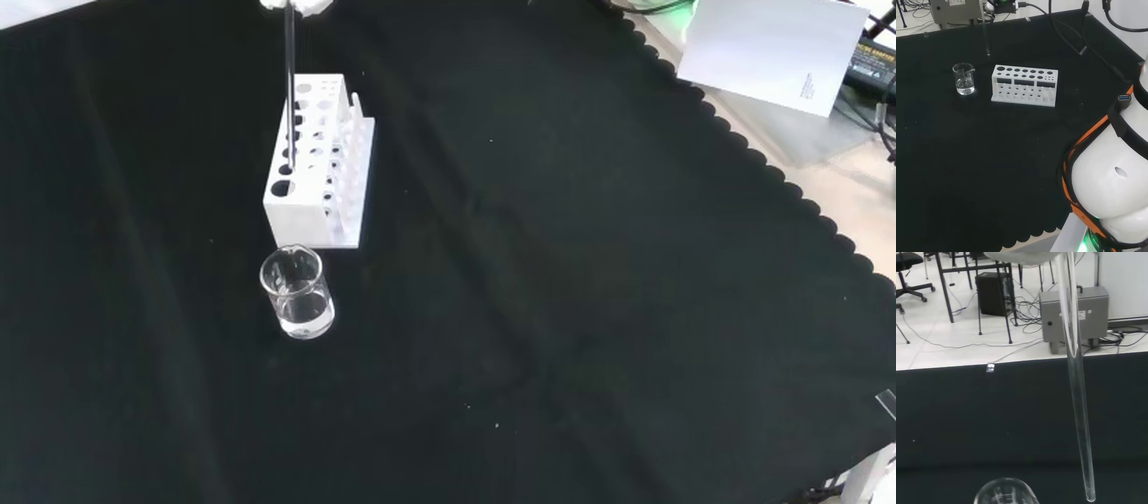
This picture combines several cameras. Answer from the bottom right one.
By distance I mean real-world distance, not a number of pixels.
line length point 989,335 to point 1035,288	115.4 cm
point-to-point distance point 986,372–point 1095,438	32.9 cm
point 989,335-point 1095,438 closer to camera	point 1095,438
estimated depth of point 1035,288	351.6 cm
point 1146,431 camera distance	56.7 cm
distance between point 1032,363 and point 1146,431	32.5 cm
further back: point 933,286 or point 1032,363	point 933,286
